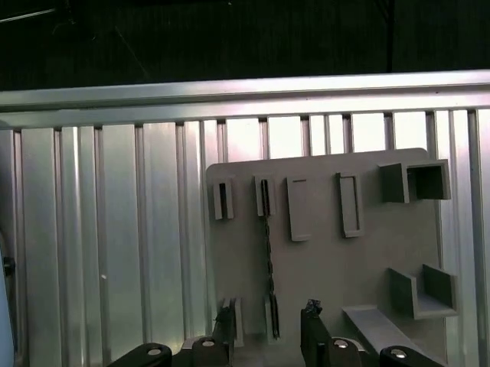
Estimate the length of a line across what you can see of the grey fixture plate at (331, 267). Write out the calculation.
Real size ≈ 20.9 cm
Edge pixels: (213, 268), (438, 253)
Size in pixels = √((438 − 213)² + (268 − 253)²) = 225 px
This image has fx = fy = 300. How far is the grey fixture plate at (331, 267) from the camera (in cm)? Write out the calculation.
Depth = focal length × real size / size in pixels = 300 × 20.9 / 225 = 27.9 cm
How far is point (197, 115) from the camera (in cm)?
28.7
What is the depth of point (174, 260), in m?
0.286
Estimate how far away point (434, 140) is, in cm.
28.7
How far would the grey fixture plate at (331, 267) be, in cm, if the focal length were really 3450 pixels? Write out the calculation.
Depth = focal length × real size / size in pixels = 3450 × 20.9 / 225 = 320.5 cm
